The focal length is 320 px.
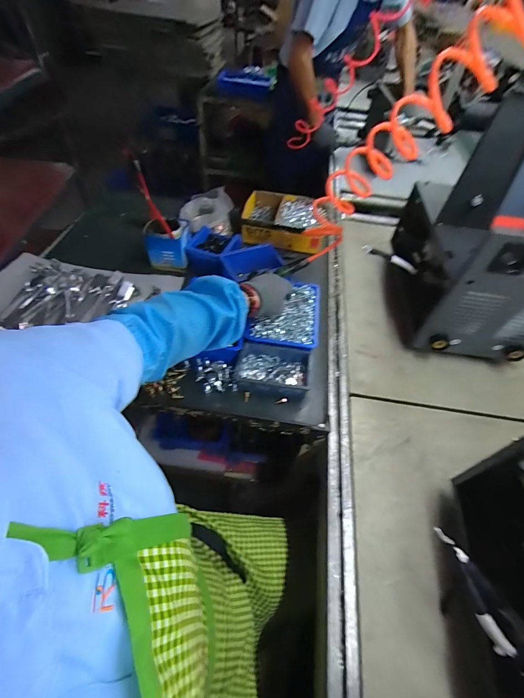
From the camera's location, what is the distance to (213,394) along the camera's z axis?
0.627 metres

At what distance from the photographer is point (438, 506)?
0.530 meters

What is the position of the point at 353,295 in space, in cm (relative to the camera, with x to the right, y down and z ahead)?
(24.6, -14.6, 86.1)

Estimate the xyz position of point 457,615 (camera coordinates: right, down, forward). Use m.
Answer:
(0.268, 0.366, 0.436)

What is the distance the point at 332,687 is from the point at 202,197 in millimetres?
1121

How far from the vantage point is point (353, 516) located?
0.519 m

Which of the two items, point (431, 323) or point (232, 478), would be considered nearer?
point (431, 323)

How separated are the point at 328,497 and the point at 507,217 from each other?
1.724 feet

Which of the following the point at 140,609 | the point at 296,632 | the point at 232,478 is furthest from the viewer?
the point at 232,478

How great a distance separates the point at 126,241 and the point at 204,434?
2.061ft

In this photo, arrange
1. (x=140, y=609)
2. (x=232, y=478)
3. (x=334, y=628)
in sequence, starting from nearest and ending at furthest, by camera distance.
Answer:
1. (x=140, y=609)
2. (x=334, y=628)
3. (x=232, y=478)

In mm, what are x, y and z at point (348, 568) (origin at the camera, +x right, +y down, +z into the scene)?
(128, 325, 471)

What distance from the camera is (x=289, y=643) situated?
0.595 m

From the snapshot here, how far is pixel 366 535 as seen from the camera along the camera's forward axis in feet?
1.639

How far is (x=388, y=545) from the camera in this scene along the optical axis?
1.622ft

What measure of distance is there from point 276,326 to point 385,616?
50.3 cm

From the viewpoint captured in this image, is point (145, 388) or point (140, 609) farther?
point (145, 388)

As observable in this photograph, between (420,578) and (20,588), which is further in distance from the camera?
(420,578)

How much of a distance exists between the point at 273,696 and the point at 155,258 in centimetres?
91.7

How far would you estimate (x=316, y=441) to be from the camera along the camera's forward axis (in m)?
0.624

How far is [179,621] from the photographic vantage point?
25.7 cm

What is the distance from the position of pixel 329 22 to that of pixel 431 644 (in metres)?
1.858

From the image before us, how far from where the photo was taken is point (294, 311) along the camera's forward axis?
704 mm
